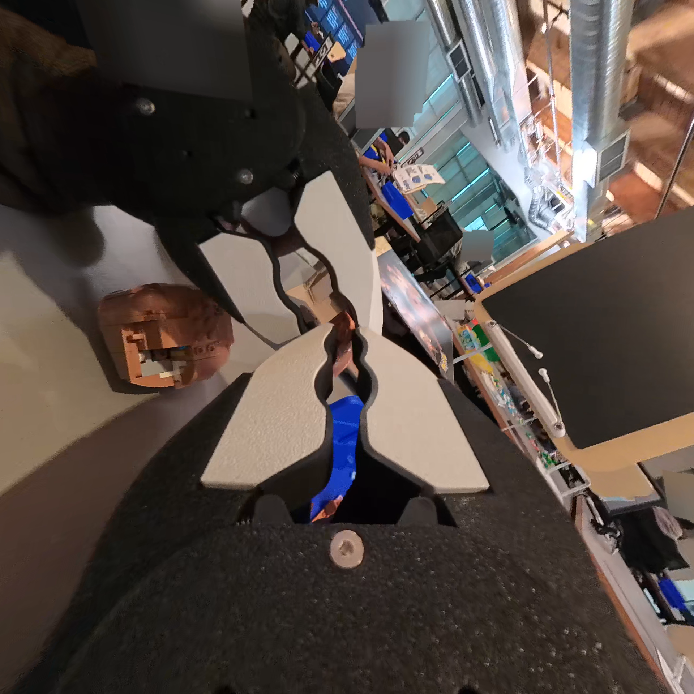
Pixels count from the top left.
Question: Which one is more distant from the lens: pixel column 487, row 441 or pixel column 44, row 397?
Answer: pixel column 44, row 397

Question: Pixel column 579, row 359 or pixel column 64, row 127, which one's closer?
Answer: pixel column 64, row 127

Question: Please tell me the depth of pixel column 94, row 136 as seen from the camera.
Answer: 0.148 m

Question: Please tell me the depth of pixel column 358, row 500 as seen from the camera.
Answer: 0.235 m

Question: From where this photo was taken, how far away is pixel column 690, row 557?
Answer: 3.885 m

